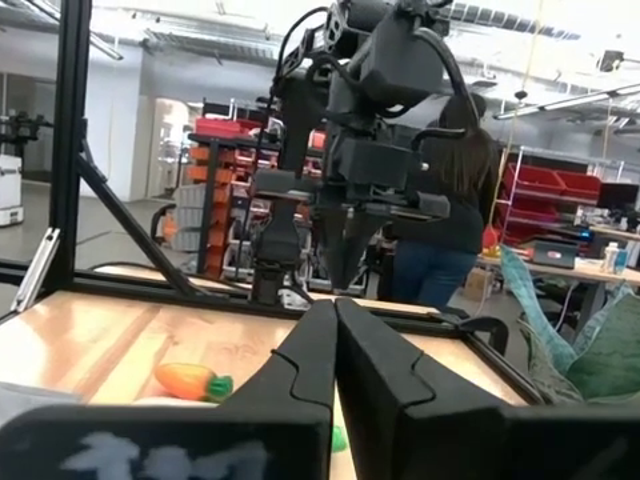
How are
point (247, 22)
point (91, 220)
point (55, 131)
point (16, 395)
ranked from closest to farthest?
point (16, 395), point (55, 131), point (91, 220), point (247, 22)

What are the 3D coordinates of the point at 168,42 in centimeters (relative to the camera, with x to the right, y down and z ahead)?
(-166.9, -218.0, 464.6)

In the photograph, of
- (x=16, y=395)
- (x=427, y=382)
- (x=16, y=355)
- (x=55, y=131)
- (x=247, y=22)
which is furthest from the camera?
(x=247, y=22)

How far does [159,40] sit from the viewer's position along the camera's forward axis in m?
4.64

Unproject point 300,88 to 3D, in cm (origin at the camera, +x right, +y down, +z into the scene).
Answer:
(-3.0, -22.3, 63.8)

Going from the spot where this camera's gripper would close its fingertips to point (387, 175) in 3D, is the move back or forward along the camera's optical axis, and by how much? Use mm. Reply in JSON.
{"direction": "forward", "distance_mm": 268}

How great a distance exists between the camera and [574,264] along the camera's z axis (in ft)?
7.98

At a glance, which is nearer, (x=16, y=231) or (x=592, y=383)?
(x=592, y=383)

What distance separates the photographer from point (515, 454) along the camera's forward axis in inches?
1.45

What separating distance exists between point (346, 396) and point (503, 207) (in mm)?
3716

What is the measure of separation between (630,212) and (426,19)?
418.0cm

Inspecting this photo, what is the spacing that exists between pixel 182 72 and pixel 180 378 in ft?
16.14

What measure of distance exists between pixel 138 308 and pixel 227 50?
15.397 ft

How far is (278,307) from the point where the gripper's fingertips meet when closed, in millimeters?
625

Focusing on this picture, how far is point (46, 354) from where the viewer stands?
47.8cm

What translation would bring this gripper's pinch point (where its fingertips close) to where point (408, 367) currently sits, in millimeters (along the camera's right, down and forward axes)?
(11, 1, -40)

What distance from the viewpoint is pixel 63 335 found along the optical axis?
52.8 cm

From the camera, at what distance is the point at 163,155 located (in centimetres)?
476.5

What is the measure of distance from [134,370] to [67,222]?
0.32 meters

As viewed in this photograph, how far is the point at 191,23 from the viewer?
178.63 inches

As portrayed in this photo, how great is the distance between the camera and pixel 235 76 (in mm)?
4806

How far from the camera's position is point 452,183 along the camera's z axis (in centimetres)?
170.5

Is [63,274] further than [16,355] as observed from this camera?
Yes

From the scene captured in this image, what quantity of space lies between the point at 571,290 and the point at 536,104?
261.7 cm

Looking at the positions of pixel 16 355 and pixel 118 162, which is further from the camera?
pixel 118 162

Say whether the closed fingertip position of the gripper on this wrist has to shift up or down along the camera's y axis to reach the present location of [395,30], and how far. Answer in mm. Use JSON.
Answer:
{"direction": "up", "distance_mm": 175}

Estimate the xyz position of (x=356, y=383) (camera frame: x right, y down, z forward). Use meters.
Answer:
(0.007, 0.026, 0.080)
